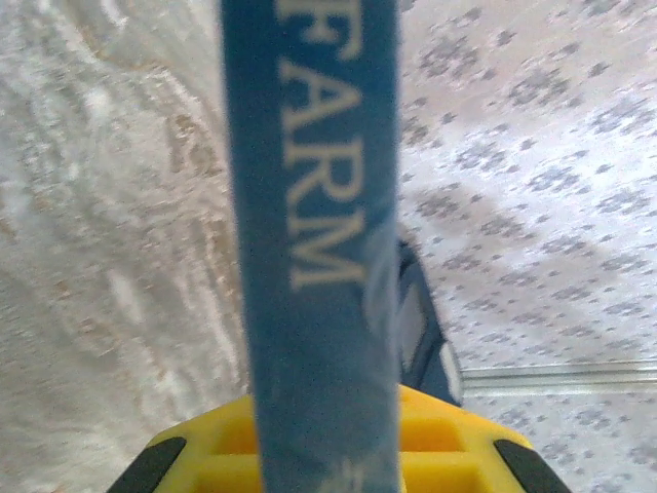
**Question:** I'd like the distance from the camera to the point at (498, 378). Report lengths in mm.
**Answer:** 808 mm

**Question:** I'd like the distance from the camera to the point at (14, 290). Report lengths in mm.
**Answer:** 174 mm

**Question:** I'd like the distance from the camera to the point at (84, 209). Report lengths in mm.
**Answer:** 208 mm

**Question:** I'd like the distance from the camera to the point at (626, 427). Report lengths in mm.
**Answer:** 679 mm

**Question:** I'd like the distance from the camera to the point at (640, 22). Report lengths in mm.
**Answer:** 313 mm

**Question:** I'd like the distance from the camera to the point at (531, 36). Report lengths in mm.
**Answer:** 333 mm

